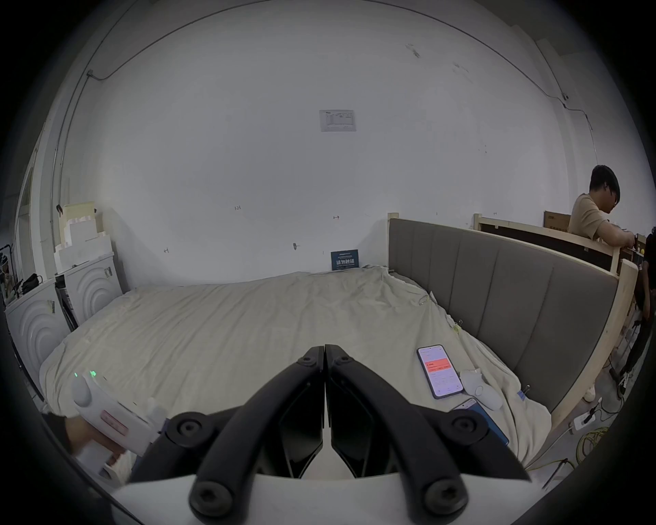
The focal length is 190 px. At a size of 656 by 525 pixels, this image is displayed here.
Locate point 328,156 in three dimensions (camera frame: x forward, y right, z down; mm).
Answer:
(1073, -1, -654)

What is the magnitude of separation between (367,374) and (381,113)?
1447 mm

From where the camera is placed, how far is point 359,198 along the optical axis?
3.816ft

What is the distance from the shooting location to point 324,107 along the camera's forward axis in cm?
97.8

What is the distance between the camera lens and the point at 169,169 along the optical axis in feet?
3.109

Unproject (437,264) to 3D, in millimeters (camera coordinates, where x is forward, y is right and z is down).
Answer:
(641, 400, 3)

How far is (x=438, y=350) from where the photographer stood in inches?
17.30

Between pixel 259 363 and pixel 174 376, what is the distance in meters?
0.273

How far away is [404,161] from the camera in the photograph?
112.0cm

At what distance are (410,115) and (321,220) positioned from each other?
3.312ft

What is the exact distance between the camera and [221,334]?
0.595 metres

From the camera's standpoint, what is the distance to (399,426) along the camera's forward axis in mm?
42

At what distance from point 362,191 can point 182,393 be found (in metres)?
1.279

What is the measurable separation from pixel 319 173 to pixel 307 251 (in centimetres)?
48.6

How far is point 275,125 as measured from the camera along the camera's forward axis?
98.1cm

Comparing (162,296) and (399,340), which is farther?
(162,296)

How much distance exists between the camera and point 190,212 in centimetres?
105.5

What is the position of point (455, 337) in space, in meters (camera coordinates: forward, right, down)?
(0.462, 0.373, 0.216)

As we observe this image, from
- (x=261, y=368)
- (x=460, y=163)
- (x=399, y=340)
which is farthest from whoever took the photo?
(x=460, y=163)

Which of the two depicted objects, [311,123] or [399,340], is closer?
[399,340]

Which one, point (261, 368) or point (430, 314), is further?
point (430, 314)

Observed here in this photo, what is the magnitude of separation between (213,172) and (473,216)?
76.68 inches

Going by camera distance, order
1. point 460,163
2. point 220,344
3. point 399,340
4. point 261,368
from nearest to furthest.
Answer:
point 261,368, point 399,340, point 220,344, point 460,163
